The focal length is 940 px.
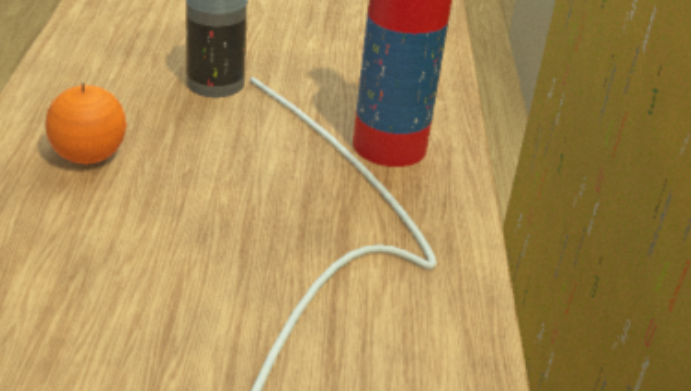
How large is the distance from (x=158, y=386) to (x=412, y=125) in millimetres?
376

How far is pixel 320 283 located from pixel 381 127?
20.2 cm

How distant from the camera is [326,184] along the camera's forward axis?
930 millimetres

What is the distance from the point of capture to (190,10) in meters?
0.990

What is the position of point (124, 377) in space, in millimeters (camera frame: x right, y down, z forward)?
(-167, 138, 706)

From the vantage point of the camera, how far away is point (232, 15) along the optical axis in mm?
987

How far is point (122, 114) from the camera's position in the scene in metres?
0.901

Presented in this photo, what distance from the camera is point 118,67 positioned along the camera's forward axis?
107.8cm

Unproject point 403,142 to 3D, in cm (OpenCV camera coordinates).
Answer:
(5.5, -5.3, 94.7)

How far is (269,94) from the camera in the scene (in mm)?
1050

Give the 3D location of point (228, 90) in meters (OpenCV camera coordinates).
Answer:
(-0.129, -0.117, 1.042)

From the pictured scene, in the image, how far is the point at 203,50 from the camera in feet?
3.302

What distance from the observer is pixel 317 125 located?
1.001 metres

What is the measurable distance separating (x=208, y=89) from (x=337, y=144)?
16.6cm

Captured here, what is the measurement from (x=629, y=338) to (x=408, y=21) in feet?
1.325

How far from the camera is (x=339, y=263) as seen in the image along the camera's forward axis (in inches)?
32.60
